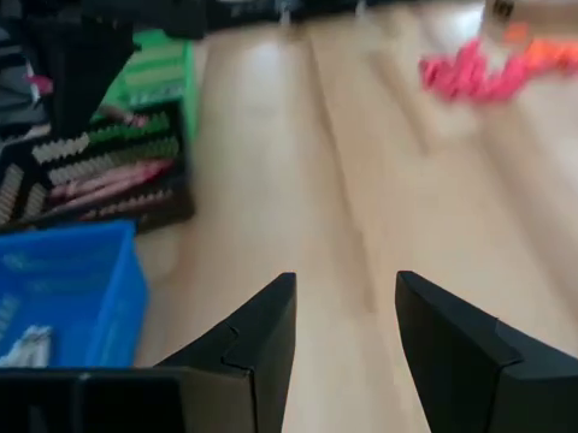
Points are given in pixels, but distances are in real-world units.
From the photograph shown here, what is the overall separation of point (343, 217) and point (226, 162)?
0.422 ft

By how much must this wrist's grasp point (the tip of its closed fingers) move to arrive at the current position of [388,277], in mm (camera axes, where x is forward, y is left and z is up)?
(148, -49, -22)

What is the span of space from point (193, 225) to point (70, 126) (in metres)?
0.108

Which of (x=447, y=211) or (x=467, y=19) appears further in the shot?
(x=467, y=19)

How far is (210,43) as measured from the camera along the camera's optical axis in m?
0.546

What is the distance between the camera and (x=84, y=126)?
0.278 metres

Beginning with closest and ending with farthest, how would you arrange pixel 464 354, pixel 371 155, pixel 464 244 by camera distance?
1. pixel 464 354
2. pixel 464 244
3. pixel 371 155

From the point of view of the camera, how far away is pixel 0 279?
0.879 feet

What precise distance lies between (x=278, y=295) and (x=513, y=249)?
22.8 centimetres

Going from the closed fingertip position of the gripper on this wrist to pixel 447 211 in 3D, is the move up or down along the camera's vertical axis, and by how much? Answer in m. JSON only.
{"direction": "up", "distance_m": 0.023}

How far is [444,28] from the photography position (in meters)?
0.481

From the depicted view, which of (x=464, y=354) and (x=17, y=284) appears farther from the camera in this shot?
(x=17, y=284)

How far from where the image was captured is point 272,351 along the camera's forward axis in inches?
2.74

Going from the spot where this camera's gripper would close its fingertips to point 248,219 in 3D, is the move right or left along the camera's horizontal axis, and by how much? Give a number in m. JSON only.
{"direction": "left", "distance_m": 0.049}

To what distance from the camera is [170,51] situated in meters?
0.451

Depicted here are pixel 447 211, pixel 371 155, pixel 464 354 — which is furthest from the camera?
pixel 371 155

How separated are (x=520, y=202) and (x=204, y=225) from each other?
244mm

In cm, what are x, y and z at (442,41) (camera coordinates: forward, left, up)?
(45.9, -18.6, 21.2)

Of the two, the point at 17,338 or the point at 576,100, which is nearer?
the point at 17,338

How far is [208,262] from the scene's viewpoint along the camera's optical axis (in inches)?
11.40

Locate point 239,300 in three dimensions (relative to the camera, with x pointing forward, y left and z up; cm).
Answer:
(26.4, 3.3, -5.6)

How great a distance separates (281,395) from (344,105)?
14.06 inches

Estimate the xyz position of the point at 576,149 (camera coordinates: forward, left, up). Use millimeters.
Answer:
(306, -238, 55)

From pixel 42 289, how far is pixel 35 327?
27 mm

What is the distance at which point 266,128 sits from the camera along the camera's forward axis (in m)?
0.393

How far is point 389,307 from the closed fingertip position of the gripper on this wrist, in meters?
0.146

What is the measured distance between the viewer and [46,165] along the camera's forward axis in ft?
1.159
